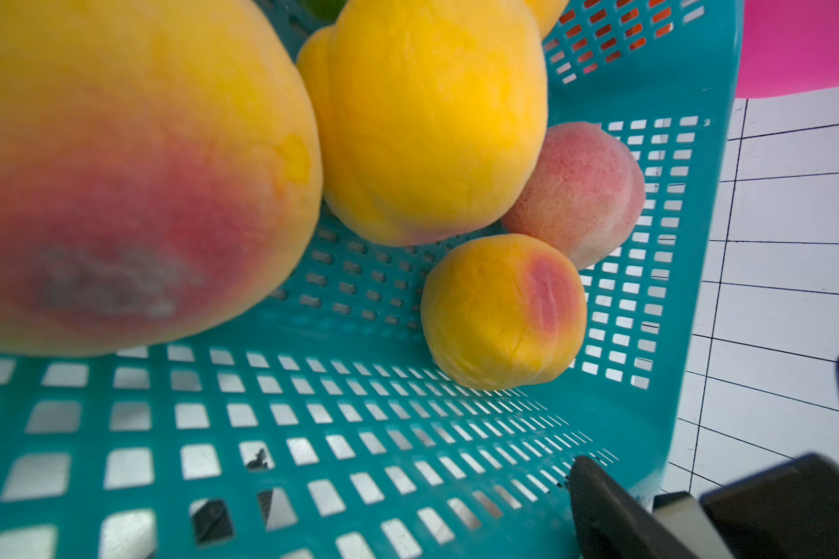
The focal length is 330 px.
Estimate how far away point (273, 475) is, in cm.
6.9
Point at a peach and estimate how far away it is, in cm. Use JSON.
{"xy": [502, 305], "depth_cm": 11.2}
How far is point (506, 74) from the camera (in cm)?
7.4
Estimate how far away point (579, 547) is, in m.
0.092
